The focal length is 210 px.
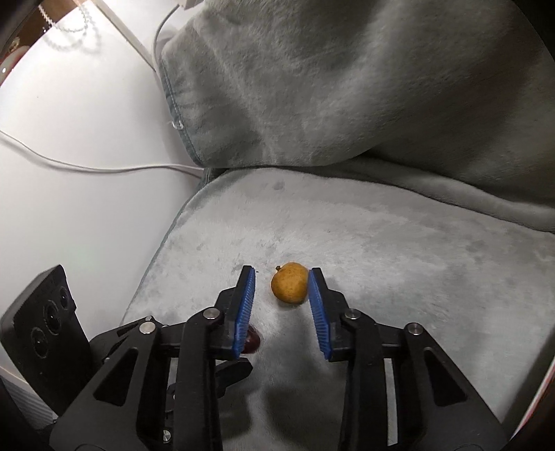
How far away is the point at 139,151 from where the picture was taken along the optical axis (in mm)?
232

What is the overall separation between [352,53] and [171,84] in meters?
0.202

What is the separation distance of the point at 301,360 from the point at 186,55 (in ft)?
0.932

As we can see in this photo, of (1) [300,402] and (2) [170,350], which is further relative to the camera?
(1) [300,402]

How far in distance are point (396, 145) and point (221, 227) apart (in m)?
0.188

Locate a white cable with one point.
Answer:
(85, 169)

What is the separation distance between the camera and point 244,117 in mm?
196

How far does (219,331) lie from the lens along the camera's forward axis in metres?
0.070

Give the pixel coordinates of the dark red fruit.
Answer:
[252, 342]

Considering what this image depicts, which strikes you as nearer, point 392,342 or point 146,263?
point 392,342

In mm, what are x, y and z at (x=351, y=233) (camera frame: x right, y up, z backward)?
(54, -11, -152)

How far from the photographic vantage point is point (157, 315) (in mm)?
205

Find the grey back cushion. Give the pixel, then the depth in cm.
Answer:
(347, 87), 10.1 cm

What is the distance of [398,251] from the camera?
12.7cm

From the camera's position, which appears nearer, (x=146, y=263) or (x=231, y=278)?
(x=231, y=278)

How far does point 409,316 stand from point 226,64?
0.763ft

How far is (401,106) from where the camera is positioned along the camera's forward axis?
92 millimetres

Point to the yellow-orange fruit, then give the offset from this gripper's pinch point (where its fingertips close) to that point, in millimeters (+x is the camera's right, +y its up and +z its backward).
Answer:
(290,283), offset (6, -5, -5)

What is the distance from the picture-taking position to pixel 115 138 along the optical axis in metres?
0.200

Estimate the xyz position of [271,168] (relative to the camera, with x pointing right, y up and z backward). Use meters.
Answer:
(-0.009, 0.058, -0.241)

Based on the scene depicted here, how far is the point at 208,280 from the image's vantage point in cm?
19.7
